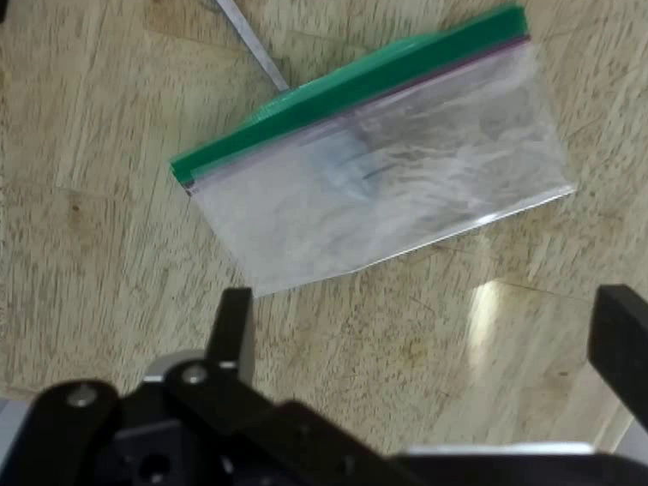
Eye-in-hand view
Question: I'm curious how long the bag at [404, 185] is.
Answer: Maybe 166 millimetres.

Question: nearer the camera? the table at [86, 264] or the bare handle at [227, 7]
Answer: The bare handle is closest.

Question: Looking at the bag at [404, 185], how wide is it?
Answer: Looks like 95 millimetres.

